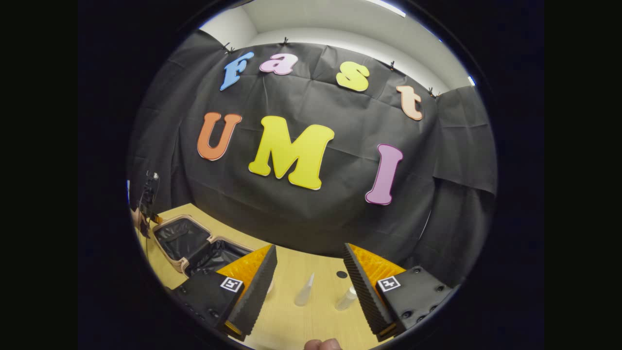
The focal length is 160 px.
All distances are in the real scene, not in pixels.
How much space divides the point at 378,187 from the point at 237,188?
0.700 metres

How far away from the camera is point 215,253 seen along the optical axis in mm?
533

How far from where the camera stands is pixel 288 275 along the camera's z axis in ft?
1.817

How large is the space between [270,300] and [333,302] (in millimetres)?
226

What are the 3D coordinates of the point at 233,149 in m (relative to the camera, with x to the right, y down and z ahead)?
(-0.387, -0.233, 0.737)

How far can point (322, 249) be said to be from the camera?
0.812m

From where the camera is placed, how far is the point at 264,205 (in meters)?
0.779

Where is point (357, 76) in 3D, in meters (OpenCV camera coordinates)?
(0.270, -0.715, 0.646)

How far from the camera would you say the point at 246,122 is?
0.710 metres

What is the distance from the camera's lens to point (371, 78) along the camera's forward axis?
0.626 m

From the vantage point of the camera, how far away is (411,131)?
0.662 m

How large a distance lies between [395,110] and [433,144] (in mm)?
327

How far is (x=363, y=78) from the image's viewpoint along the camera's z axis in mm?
645

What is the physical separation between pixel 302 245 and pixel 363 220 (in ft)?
1.174

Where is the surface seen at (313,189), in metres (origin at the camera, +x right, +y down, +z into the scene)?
(0.020, 0.000, 0.743)

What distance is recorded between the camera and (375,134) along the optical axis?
0.685 metres

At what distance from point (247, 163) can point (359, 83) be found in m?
0.777

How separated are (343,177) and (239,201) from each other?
1.790 feet
